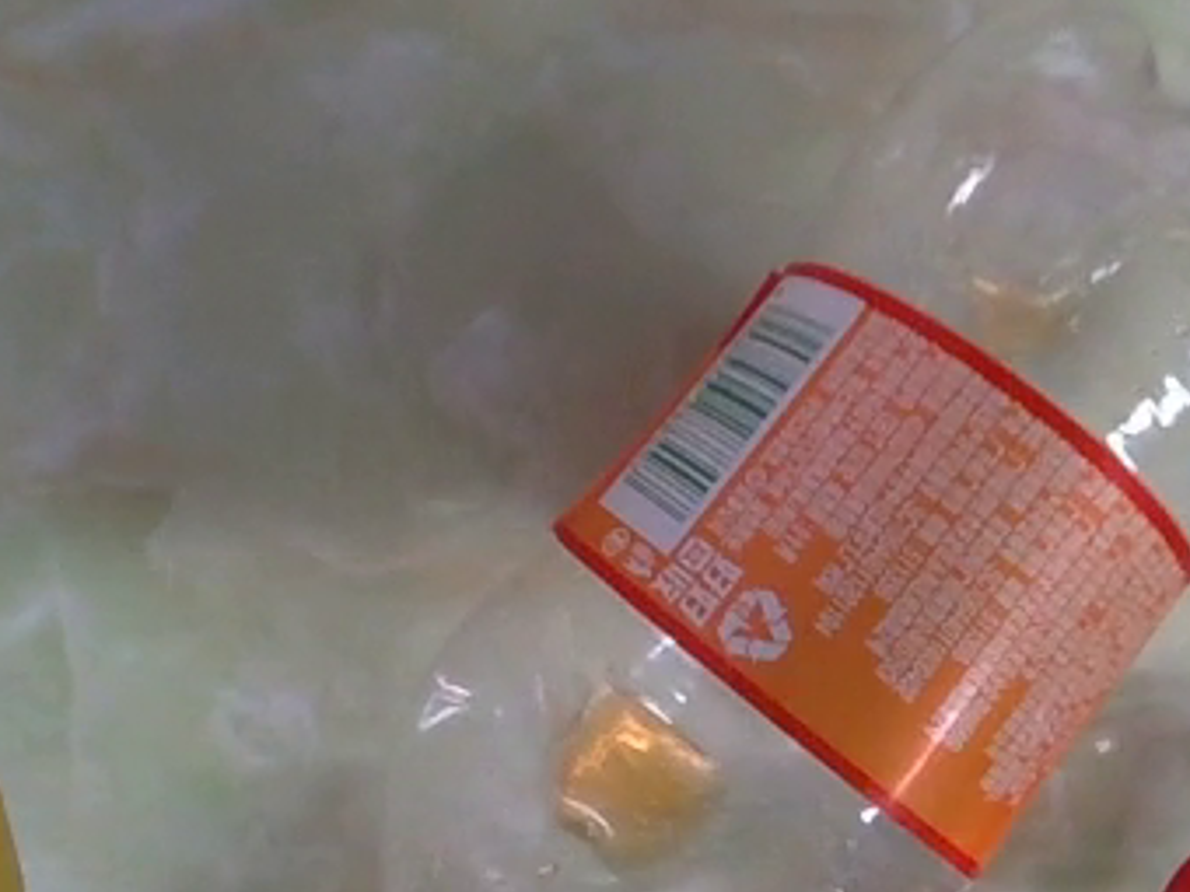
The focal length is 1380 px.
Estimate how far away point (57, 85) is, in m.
0.173
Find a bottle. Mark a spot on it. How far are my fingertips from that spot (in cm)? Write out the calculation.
Where the fingertips would meet: pixel (691, 761), depth ≈ 9.5 cm
Bottle: pixel (726, 750), depth ≈ 13.7 cm
Ahead = object depth − fingertip depth = 13.7 − 9.5 = 4.2 cm
Right of the fingertips ≈ 0.4 cm
Down from the fingertips ≈ 1.2 cm
Straight-line distance = √(ahead² + right² + down²) = √(4.2² + 0.4² + 1.2²) = 4.4 cm
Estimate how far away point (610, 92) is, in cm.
18.7
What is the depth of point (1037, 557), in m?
0.133
